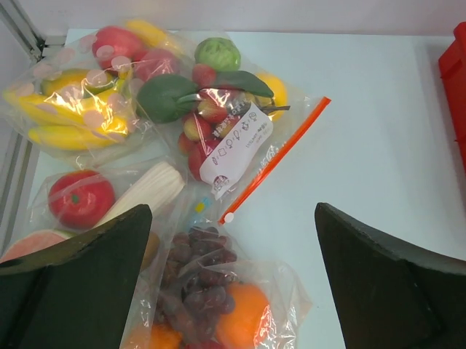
Q: how far are the fingertips from the fake food seen at (x=244, y=316) in centimeters? Spell it out.
Answer:
Twenty centimetres.
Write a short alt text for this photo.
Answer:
Clear bags of produce below a gripper
Is the tool tip left of the red zip strip seen at (x=277, y=157)? Return a boolean.
Answer:
True
I want to know how far the zip-top bag seen at (x=211, y=298) is from the camera. Report lengths in centimeters. Spell it out.
Answer:
Twenty-eight centimetres.
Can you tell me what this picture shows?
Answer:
Two dark gripper fingers reach over a white surface where clear plastic bags hold colourful fruit and vegetables that may be toys.
How much more must the gripper move forward for its fingers to be level with the red zip strip seen at (x=277, y=157) in centimeters? Spell it out.
Answer:
Twenty-one centimetres.
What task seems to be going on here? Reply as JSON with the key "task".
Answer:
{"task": "handling clear plastic bags of fruit and vegetables on a white surface"}
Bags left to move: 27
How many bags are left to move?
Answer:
There are 27 bags left to move.
